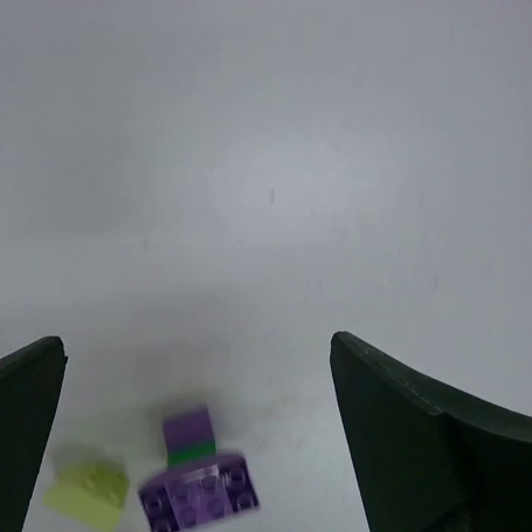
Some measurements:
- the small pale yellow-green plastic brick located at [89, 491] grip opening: 4.5 cm
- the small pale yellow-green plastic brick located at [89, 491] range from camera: 28.4 cm
